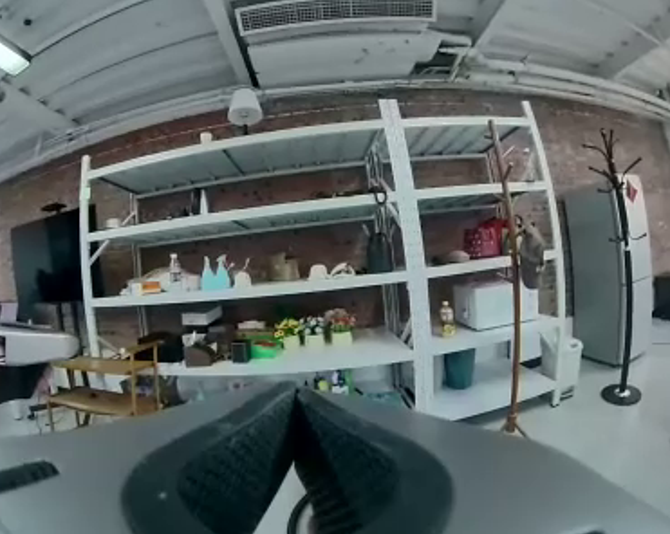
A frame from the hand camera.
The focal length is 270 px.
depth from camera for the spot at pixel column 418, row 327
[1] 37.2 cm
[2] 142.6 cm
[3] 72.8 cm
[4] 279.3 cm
2

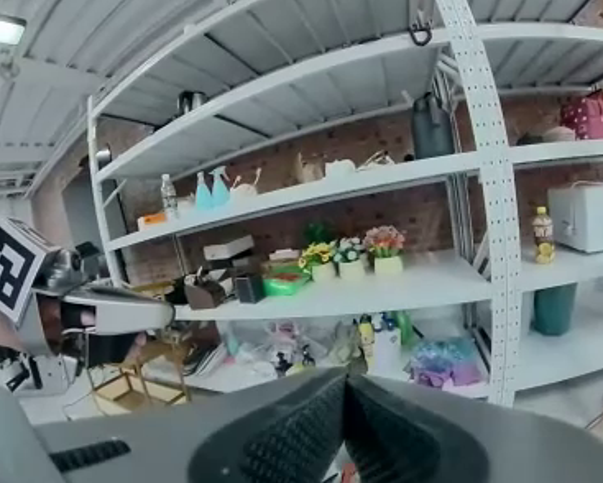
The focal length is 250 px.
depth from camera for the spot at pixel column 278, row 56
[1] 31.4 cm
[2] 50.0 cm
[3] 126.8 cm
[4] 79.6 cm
3

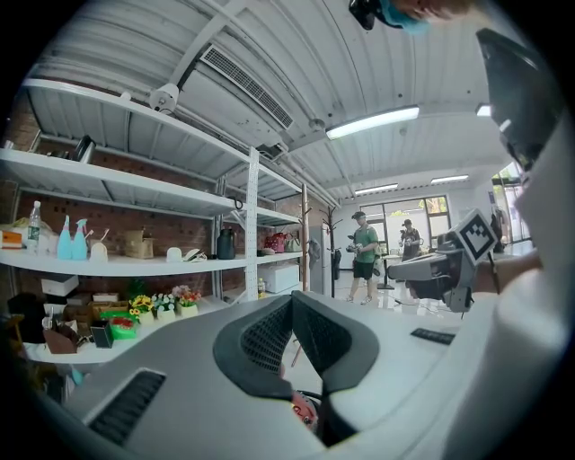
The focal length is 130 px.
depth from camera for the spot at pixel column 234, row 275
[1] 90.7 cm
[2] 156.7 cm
2

